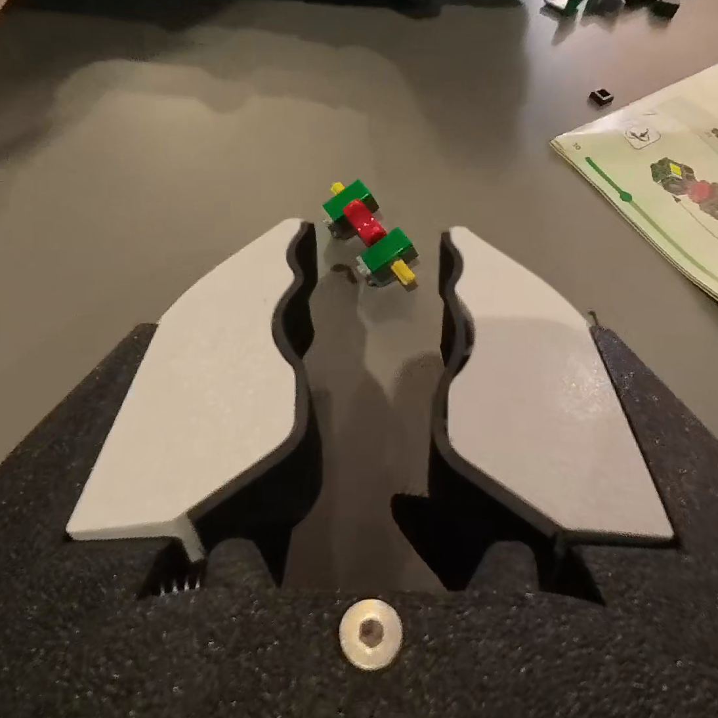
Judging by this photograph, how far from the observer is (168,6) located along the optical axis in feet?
0.772

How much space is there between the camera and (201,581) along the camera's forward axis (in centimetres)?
7.2

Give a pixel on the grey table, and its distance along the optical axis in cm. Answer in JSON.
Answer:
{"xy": [88, 184], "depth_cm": 19.4}

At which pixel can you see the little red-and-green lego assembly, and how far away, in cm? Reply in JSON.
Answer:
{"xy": [371, 232], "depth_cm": 16.9}

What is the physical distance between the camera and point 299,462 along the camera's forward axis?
0.244ft

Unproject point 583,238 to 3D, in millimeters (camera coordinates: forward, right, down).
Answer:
(197, 87, -48)

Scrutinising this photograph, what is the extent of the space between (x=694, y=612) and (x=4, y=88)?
27.6 cm

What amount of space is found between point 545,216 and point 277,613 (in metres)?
0.184

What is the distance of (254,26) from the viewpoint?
233mm

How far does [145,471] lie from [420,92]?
0.687 ft

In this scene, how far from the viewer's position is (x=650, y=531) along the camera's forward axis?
6.6cm

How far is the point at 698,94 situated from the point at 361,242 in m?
0.187

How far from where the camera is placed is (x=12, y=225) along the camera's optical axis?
0.186 metres

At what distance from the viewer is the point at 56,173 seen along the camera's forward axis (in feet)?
0.640

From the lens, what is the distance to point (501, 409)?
0.079 metres

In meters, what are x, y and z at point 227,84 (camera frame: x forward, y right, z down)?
(0.218, -0.058, -0.123)
